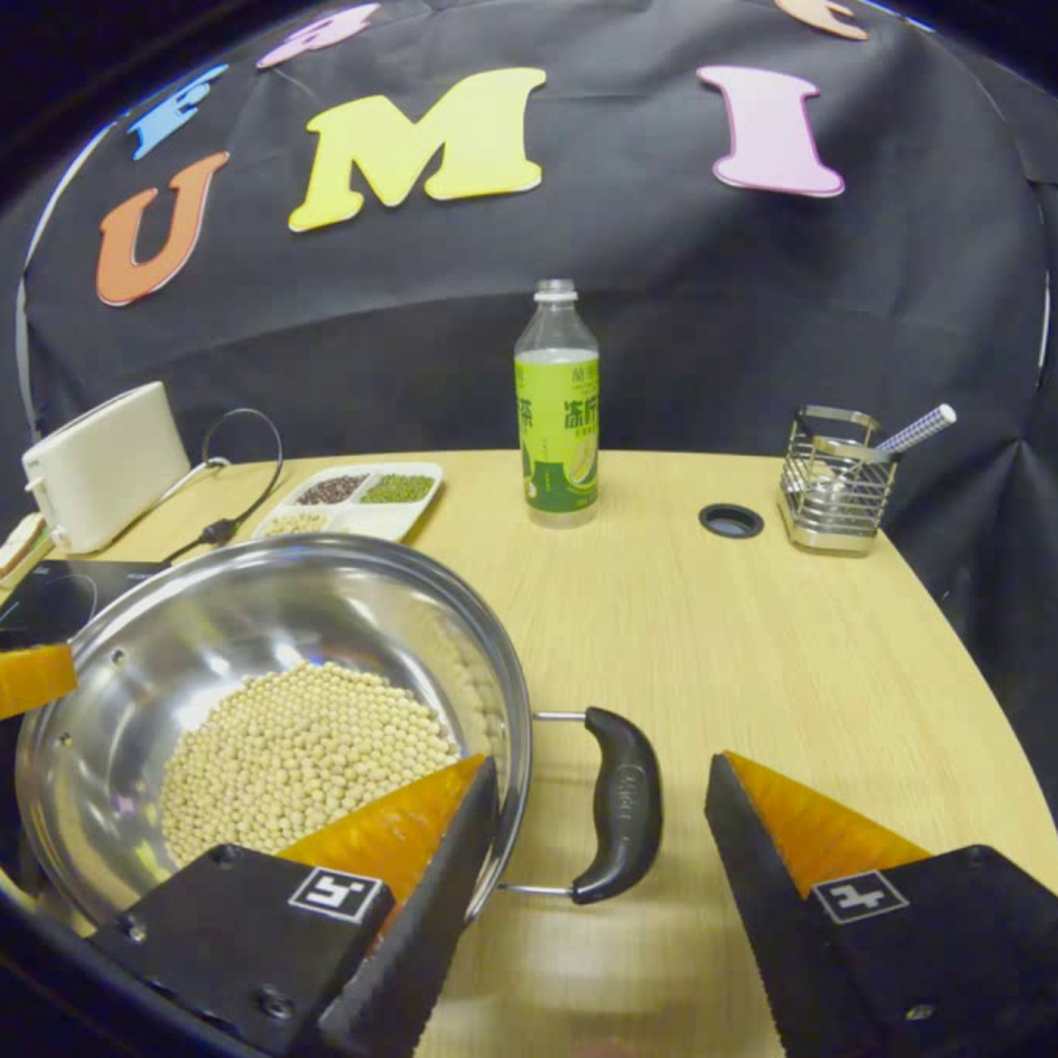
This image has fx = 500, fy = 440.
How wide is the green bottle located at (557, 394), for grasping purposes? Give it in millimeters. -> 60 millimeters
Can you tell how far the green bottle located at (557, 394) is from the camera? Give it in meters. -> 0.331 meters
